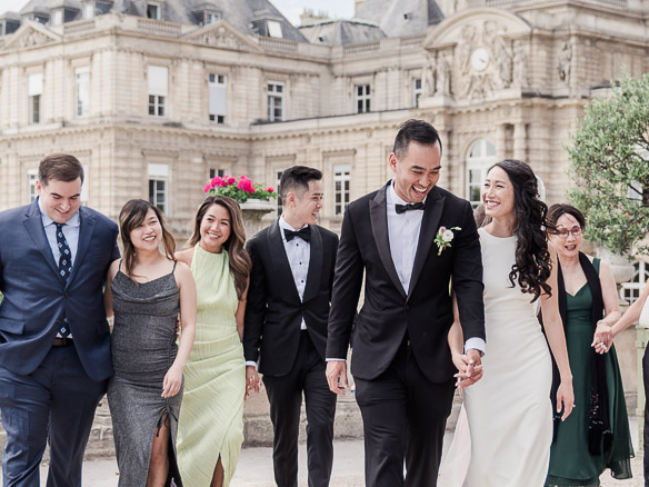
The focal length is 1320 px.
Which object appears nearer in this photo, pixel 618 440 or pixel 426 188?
pixel 426 188

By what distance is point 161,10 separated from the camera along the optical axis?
55899 millimetres

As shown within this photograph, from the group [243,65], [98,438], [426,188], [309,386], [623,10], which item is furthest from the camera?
[243,65]

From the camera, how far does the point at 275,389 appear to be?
25.1 ft

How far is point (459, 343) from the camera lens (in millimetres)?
6316

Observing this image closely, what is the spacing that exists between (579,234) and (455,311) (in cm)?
204

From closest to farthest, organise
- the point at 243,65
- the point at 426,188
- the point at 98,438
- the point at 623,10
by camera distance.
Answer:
the point at 426,188, the point at 98,438, the point at 623,10, the point at 243,65

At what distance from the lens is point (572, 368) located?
7990 millimetres

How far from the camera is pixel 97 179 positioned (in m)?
53.4

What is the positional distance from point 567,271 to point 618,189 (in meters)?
25.3

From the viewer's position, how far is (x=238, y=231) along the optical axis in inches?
303

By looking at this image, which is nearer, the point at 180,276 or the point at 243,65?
the point at 180,276

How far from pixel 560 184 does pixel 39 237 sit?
38910 mm

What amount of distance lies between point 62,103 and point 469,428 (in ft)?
167

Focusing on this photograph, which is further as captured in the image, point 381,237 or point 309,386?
point 309,386

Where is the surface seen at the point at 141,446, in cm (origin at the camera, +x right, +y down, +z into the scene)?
(-95, 106, 695)

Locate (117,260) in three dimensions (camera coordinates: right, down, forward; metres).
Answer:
(-1.10, 0.09, 7.08)

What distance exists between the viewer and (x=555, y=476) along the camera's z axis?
25.4ft

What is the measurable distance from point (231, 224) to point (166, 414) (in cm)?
122

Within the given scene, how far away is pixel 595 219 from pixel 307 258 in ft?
75.3

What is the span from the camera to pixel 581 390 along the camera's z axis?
797 centimetres

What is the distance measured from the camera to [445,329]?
247 inches

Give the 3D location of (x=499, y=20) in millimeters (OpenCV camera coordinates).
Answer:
(5990, -7632, 45101)
